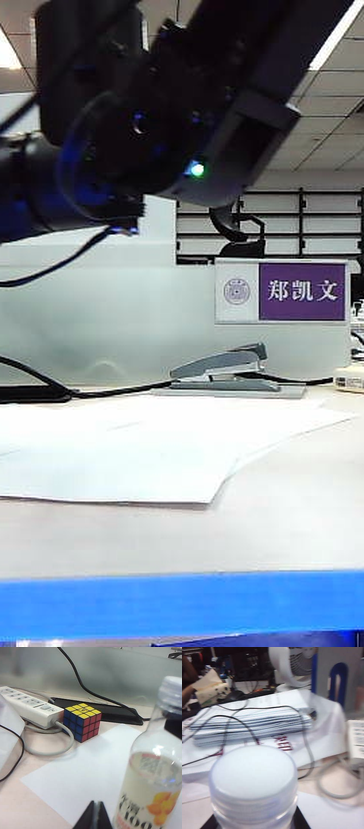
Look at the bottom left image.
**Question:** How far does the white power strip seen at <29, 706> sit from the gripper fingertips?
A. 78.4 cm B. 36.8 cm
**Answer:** B. 36.8 cm

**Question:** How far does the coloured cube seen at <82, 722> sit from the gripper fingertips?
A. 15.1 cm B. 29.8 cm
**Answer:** B. 29.8 cm

